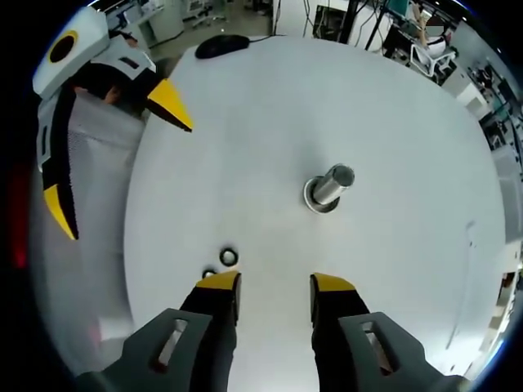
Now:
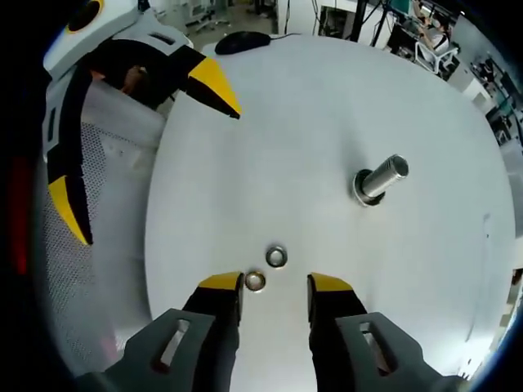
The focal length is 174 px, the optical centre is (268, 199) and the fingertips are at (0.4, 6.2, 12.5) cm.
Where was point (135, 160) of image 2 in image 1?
[116, 162]
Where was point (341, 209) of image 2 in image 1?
[293, 215]
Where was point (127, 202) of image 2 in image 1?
[109, 201]
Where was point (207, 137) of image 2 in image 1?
[177, 143]
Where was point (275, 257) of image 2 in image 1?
[228, 257]
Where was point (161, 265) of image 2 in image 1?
[137, 261]
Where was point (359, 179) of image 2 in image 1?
[311, 186]
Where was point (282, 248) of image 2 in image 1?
[234, 249]
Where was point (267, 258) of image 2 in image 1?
[220, 257]
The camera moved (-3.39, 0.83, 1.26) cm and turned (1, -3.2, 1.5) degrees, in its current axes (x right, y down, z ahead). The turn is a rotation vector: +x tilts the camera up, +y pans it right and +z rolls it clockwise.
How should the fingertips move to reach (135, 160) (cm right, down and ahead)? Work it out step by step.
Same point in image 1: (116, 162)
Lens distortion: large, but it mostly cancels out here
Without the rotation = (116, 162) rotated by (-1, 3.2, -1.5) degrees = (132, 170)
Parallax in y = 170 - 160 = 10 px
Pixels from centre = 170 - 199 = -29 px
Depth = (focal length · move down - pixels from centre · move ahead) / parallax = (174 · 0.83 - (-29) · 1.26) / 10 = (144.42 - (-36.54)) / 10 = 180.96 / 10 = 18.1 cm
Right of the camera ≈ -18.1 cm
Down from the camera ≈ -5.3 cm
From the fingertips = (right, down, depth) - fingertips = (-18.1, -5.3, 18.1) - (0.4, 6.2, 12.5) = (-18.5, -11.5, 5.6) cm
Would the fingertips close on that exact spot? no
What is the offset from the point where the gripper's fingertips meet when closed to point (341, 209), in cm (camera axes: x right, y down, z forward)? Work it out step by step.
Same point in image 1: (293, 215)
Lens distortion: too large to triangulate
Depth ≈ 15.3 cm
Right of the camera ≈ 6.9 cm
Down from the camera ≈ 0.9 cm
From the fingertips = (right, down, depth) - fingertips = (6.9, 0.9, 15.3) - (0.4, 6.2, 12.5) = (6.5, -5.3, 2.8) cm
Would the fingertips close on that exact spot? no
